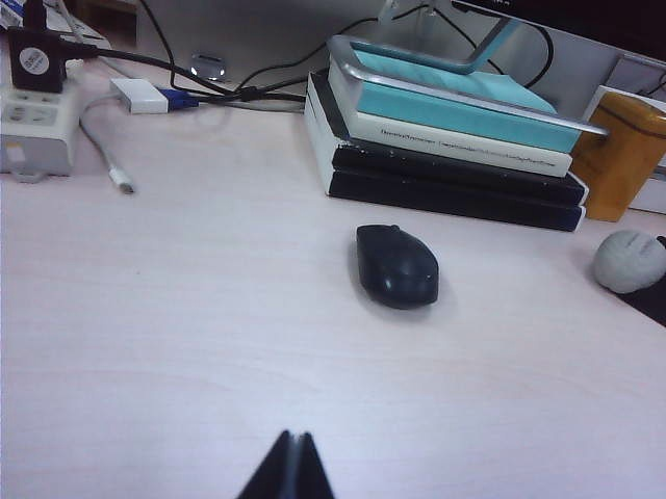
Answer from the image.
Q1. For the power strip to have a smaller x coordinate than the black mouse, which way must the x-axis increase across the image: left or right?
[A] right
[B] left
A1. A

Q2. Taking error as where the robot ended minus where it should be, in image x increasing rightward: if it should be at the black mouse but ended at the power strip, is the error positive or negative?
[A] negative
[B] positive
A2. A

